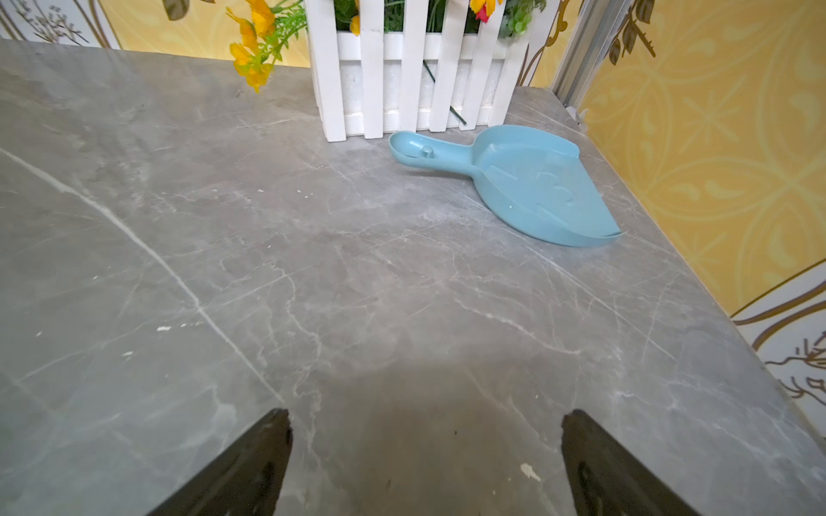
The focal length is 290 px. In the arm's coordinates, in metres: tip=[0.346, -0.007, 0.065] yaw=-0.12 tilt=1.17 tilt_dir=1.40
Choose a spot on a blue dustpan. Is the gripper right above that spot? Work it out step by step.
Blue dustpan: at (532, 192)
Spot straight below the gripper: (407, 457)
Error right in the picture ≈ 0.108 m
Error up in the picture ≈ 0.197 m
Picture right, in the arm's axes = (cos(yaw), sin(yaw)) = (cos(-0.12), sin(-0.12)) = (0.993, -0.120)
Picture up, in the arm's axes = (-sin(yaw), cos(yaw)) = (0.120, 0.993)
Move = error right × picture right + error up × picture up = 0.108 × (0.993, -0.120) + 0.197 × (0.120, 0.993) = (0.131, 0.183) m
New position = tip + move = (0.346, -0.007) + (0.131, 0.183) = (0.477, 0.176) m
Distance to move = √(0.131² + 0.183²) = 0.225 m
Lined up (within 0.02 m)? 0.225 ≥ 0.02, so no
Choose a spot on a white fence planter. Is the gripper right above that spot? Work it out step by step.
White fence planter: at (403, 89)
Spot straight below the gripper: (407, 457)
Error right in the picture ≈ -0.019 m
Error up in the picture ≈ 0.268 m
Picture right, in the arm's axes = (cos(yaw), sin(yaw)) = (cos(-0.12), sin(-0.12)) = (0.993, -0.120)
Picture up, in the arm's axes = (-sin(yaw), cos(yaw)) = (0.120, 0.993)
Move = error right × picture right + error up × picture up = -0.019 × (0.993, -0.120) + 0.268 × (0.120, 0.993) = (0.013, 0.268) m
New position = tip + move = (0.346, -0.007) + (0.013, 0.268) = (0.359, 0.261) m
Distance to move = √(0.013² + 0.268²) = 0.268 m
Lined up (within 0.02 m)? 0.268 ≥ 0.02, so no
